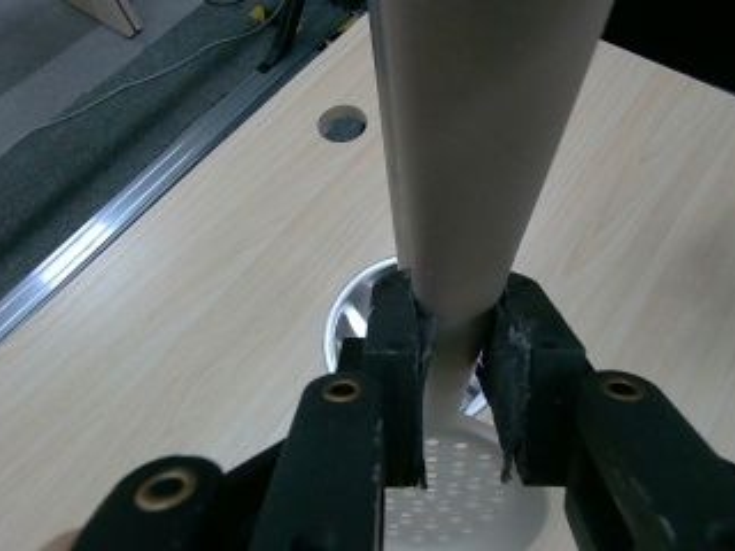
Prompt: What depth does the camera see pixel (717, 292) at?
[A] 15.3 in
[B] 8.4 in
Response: [A] 15.3 in

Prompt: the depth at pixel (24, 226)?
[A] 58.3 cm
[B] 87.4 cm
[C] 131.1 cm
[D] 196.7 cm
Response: [C] 131.1 cm

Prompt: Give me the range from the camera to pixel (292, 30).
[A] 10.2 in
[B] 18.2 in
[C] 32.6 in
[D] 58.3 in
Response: [D] 58.3 in

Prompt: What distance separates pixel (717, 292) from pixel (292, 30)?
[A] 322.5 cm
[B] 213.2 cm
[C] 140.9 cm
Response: [C] 140.9 cm

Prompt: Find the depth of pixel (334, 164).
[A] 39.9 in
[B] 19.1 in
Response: [B] 19.1 in

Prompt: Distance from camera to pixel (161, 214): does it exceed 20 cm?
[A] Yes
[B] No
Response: [A] Yes

